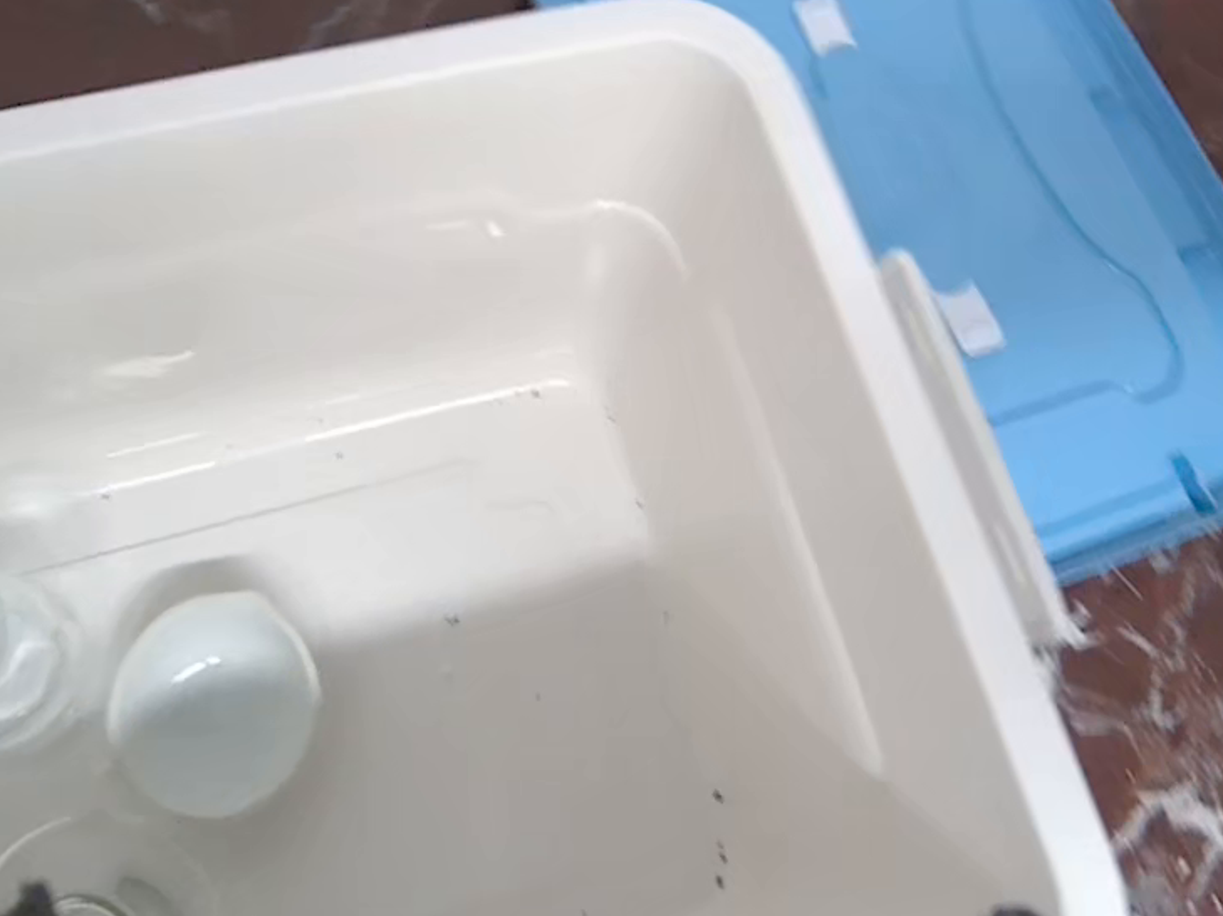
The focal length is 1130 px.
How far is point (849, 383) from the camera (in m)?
0.261
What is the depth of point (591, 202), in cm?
33.9
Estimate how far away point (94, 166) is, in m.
0.268
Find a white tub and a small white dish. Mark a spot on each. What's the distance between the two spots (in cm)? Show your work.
White tub: pixel (27, 135), depth ≈ 26.0 cm
Small white dish: pixel (207, 710), depth ≈ 37.1 cm
Offset across the image ≈ 15.9 cm
Depth offset = 37.1 − 26.0 = 11.1 cm
Total distance = √(offset across the image² + depth offset²) = √(15.9² + 11.1²) = 19.4 cm
